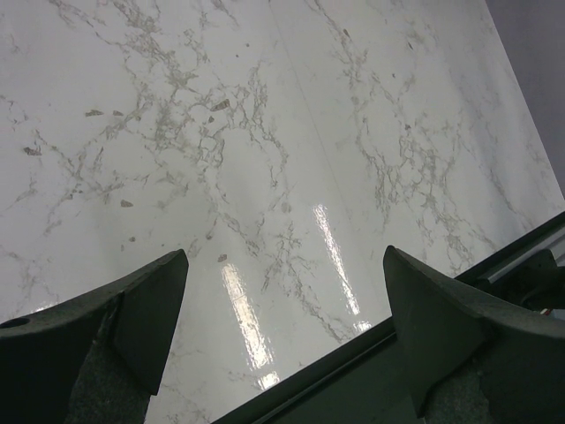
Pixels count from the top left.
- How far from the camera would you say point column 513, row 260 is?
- 0.557 m.
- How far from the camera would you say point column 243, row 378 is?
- 0.336 m.
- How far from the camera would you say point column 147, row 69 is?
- 0.355 m.
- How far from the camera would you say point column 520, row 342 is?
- 0.061 m.
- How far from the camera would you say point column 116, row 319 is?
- 0.088 m.
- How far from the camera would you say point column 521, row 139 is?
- 0.644 m.
